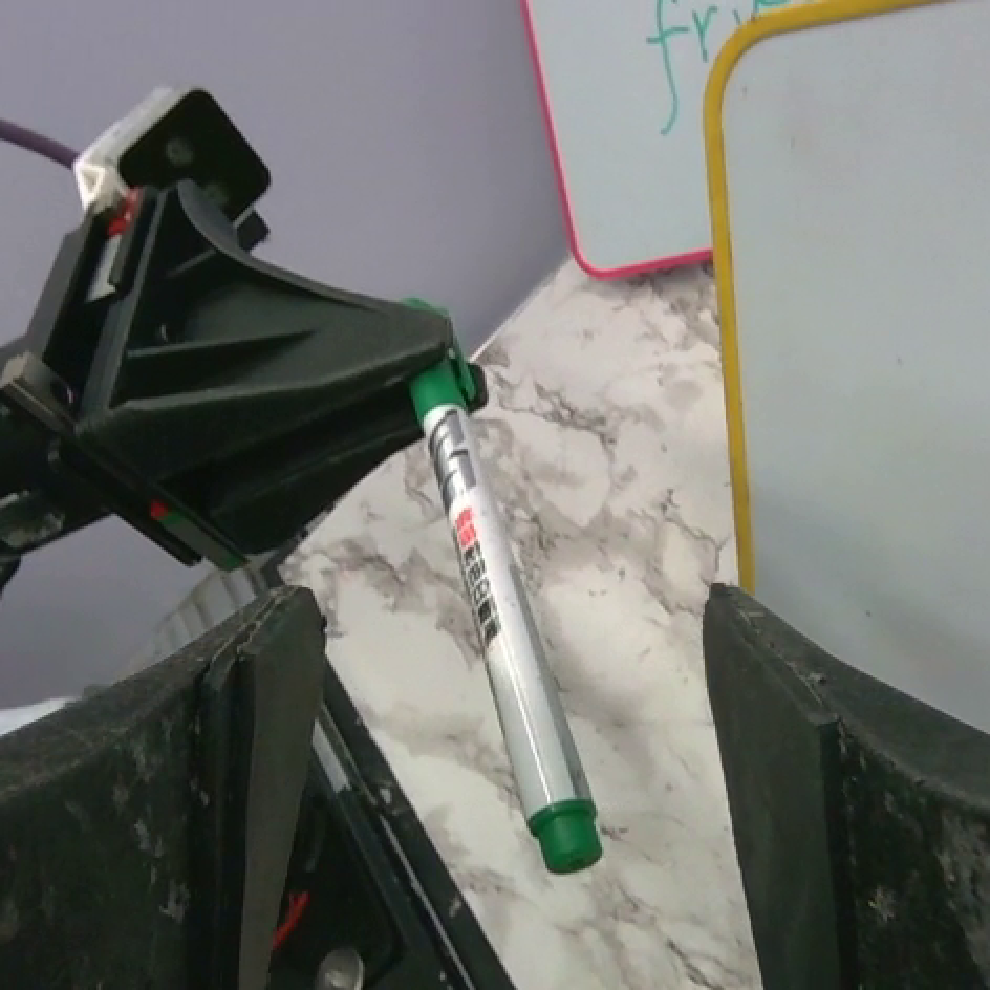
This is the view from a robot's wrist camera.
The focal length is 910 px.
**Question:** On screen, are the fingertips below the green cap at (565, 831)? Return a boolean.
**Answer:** false

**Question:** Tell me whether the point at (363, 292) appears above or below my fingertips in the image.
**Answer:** above

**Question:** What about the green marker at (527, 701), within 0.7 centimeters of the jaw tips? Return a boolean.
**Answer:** false

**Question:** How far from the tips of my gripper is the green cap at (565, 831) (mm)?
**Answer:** 36

